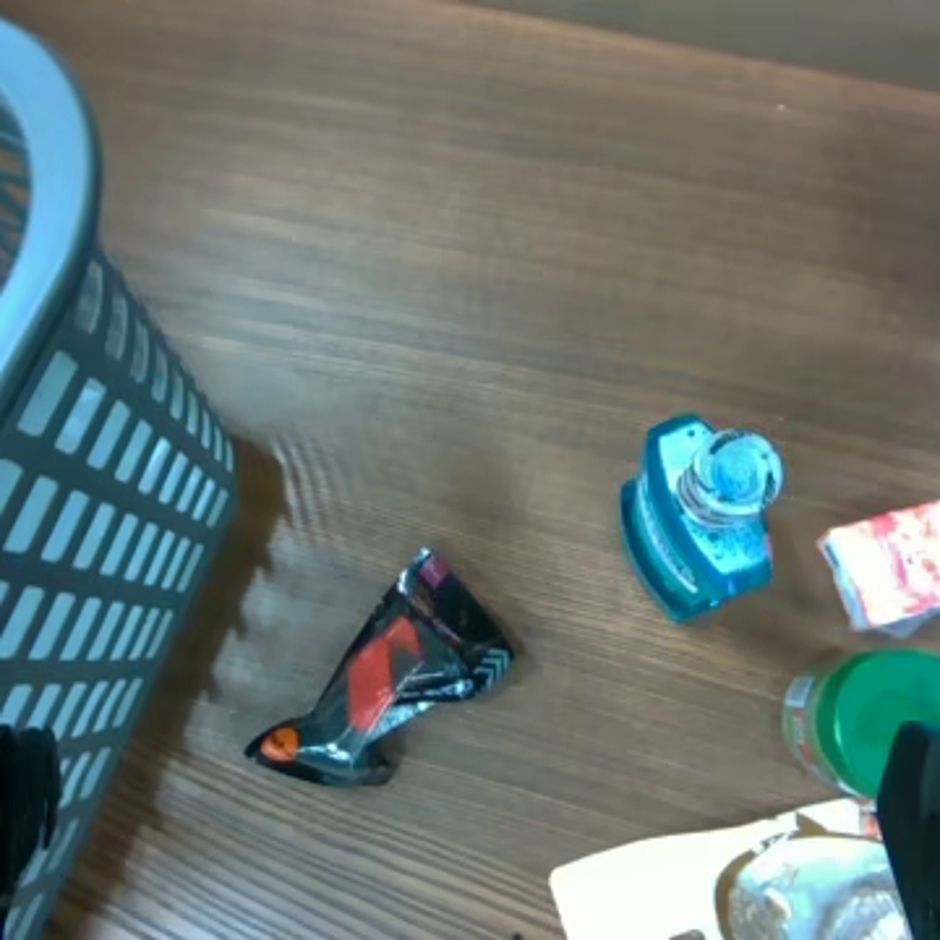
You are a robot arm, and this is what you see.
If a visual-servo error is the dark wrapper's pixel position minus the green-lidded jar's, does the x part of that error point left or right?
left
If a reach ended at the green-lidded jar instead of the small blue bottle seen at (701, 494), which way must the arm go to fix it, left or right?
left
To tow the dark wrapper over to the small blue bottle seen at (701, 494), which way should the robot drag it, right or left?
right
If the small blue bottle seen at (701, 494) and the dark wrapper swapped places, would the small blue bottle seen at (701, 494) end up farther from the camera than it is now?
yes
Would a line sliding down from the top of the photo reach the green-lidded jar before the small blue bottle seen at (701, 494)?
no
